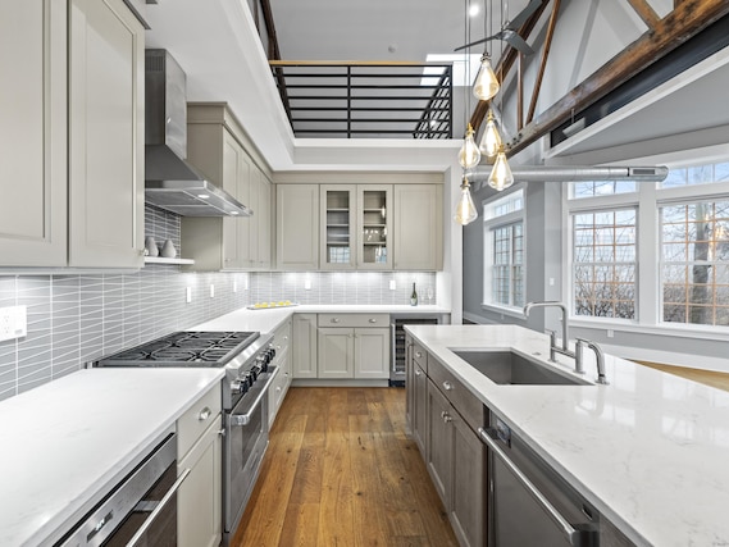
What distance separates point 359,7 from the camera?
414 cm

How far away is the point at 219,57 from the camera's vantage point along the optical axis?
203 cm

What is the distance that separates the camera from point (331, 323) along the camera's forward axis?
4.22 m

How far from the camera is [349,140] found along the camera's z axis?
414cm

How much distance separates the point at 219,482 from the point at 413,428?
161 cm

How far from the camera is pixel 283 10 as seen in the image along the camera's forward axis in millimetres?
4154

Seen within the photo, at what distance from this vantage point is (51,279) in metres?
1.46

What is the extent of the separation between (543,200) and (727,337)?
2967 millimetres

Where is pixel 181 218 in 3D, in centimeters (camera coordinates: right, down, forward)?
(-141, -42, 272)

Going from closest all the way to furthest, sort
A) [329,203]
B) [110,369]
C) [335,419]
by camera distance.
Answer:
1. [110,369]
2. [335,419]
3. [329,203]

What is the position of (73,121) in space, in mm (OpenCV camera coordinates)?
(-913, -477, 1093)

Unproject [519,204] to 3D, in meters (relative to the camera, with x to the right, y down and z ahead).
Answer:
(2.78, -1.25, 6.73)

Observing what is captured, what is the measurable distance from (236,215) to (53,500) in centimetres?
239

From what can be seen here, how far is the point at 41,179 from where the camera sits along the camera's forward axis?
3.20ft

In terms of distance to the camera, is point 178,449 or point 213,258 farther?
point 213,258

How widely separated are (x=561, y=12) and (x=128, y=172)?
5771 mm

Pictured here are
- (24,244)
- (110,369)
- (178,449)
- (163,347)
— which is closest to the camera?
(24,244)

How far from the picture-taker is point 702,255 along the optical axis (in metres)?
5.41

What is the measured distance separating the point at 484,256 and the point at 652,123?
12.7 ft

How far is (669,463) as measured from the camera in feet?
3.00

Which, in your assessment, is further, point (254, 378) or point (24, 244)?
point (254, 378)

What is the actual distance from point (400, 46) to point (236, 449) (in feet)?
16.9

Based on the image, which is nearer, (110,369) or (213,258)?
(110,369)
